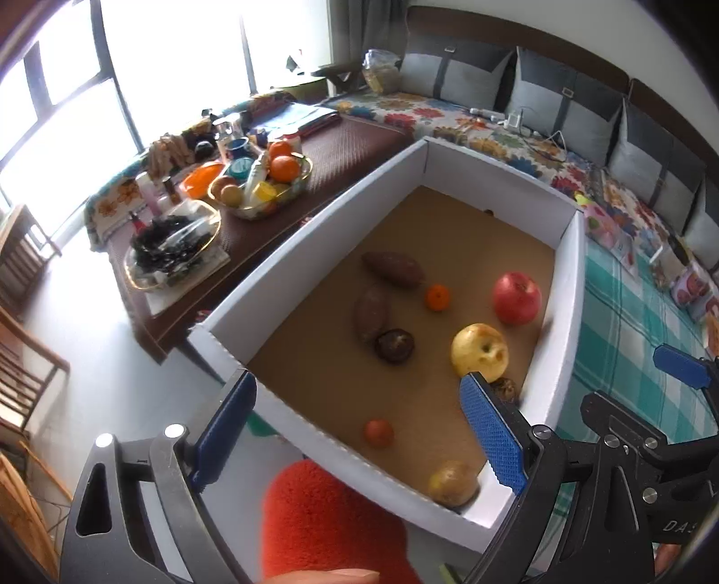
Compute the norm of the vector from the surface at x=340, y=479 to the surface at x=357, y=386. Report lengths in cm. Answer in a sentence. As the crow flies, the surface at x=340, y=479 to the surface at x=357, y=386 is 13.8 cm.
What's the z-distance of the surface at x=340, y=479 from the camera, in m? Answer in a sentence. The surface at x=340, y=479 lies at roughly 0.158 m from the camera.
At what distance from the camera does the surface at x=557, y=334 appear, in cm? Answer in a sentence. The surface at x=557, y=334 lies at roughly 24.4 cm from the camera.
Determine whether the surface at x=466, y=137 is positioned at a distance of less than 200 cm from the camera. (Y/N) Y.
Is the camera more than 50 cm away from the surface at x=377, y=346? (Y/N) N.
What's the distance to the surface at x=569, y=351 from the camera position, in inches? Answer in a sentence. Relative to the camera, the surface at x=569, y=351 sits at a depth of 7.9 in.
